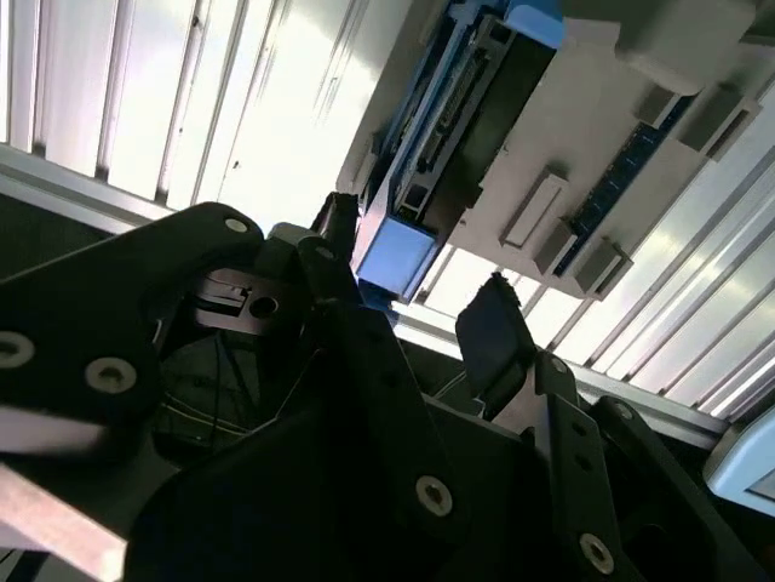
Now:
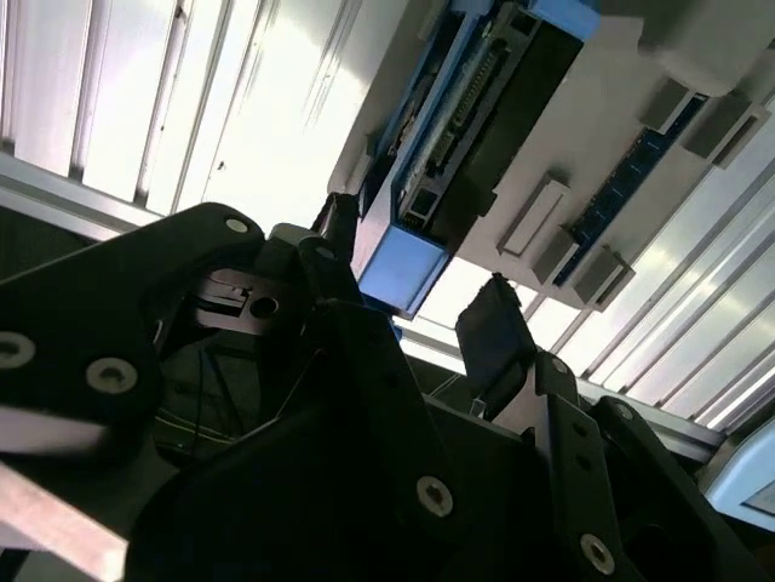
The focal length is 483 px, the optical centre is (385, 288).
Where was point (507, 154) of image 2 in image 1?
[491, 151]
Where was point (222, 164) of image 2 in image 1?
[237, 163]
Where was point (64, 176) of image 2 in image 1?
[91, 176]
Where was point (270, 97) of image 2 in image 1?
[281, 99]
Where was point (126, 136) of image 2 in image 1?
[147, 138]
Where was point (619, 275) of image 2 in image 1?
[617, 266]
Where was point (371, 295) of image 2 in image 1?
[368, 280]
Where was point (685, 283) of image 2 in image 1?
[689, 268]
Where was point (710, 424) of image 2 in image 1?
[713, 412]
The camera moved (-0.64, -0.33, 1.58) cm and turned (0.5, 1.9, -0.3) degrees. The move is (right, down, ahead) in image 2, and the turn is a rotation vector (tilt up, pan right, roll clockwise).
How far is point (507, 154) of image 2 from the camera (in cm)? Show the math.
Match in image 1: (491, 151)
Lens distortion: small
Corrected for the turn = (491, 151) rotated by (-0.5, -1.9, 0.3) degrees = (475, 157)
Disparity in x = 475 - 507 = -32 px
Pixels from centre = 475 - 385 = 90 px
Depth = (focal length * move right - pixels from centre * move ahead) / disparity = (483 * (-0.64) - 90 * 1.58) / (-32) = (-309.12 - 142.2) / (-32) = -451.32 / (-32) = 14.1 cm
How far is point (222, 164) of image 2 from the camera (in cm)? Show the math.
Match in image 1: (237, 163)
Lens distortion: small
Corrected for the turn = (237, 163) rotated by (-0.5, -1.9, 0.3) degrees = (220, 165)
Disparity in x = 220 - 222 = -2 px, too small to triangulate
Estimated depth ≈ 30.0 cm
